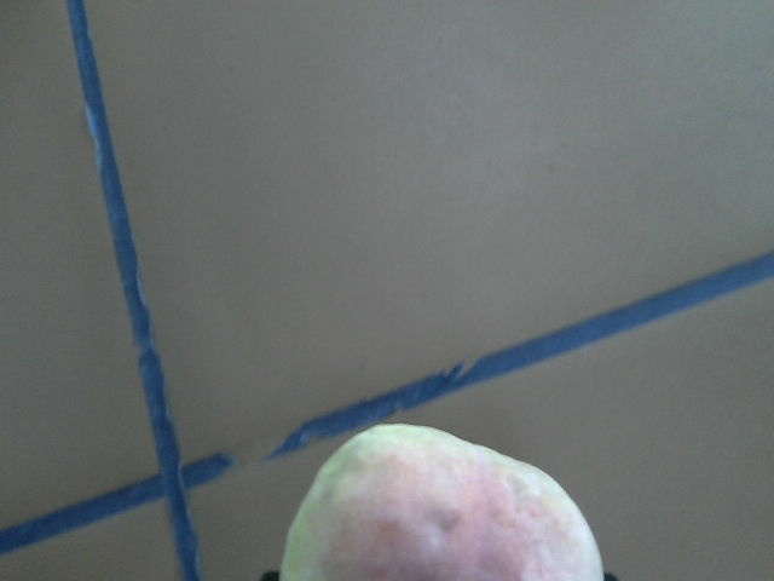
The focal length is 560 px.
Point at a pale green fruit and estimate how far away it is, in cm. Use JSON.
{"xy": [413, 502], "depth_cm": 17.3}
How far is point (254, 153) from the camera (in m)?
0.279
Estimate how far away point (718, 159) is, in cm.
25.3
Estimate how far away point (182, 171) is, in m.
0.280
